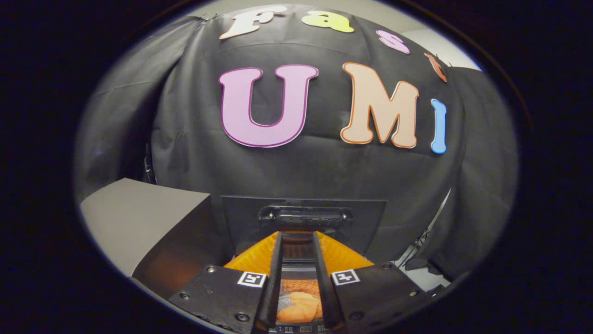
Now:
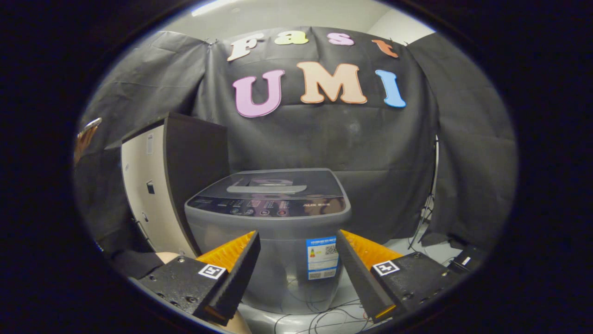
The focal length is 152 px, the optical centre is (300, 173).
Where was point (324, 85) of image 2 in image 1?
[378, 114]
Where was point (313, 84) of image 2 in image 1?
[364, 109]
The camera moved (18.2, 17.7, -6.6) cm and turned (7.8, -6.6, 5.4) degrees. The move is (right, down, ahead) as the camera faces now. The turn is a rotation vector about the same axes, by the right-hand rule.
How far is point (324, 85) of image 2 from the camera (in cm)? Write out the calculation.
In image 1: (378, 114)
Lens distortion: too large to triangulate
Depth by eye ≈ 46.3 cm
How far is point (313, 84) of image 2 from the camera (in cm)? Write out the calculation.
In image 1: (364, 109)
Lens distortion: too large to triangulate
Depth by eye ≈ 46.6 cm
